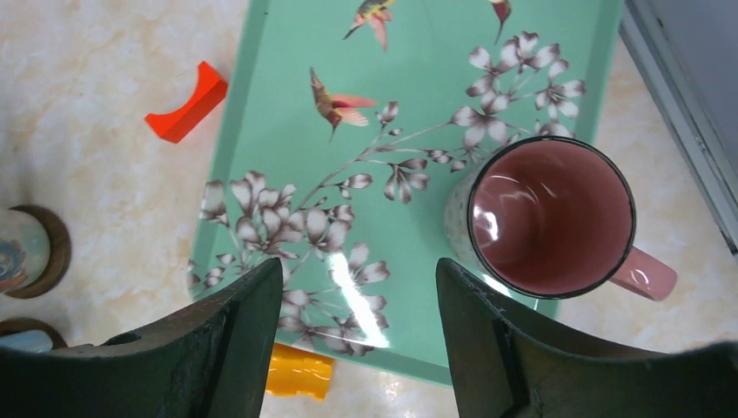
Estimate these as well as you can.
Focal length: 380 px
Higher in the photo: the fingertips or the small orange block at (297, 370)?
the fingertips
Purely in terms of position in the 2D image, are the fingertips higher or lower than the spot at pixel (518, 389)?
higher
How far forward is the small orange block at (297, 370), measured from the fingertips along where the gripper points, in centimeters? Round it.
2 centimeters
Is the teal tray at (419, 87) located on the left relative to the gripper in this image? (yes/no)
no
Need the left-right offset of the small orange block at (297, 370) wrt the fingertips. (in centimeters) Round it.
6 centimeters left
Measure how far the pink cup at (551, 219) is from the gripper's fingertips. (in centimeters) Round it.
20 centimeters
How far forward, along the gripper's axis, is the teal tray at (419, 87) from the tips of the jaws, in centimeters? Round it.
21 centimeters
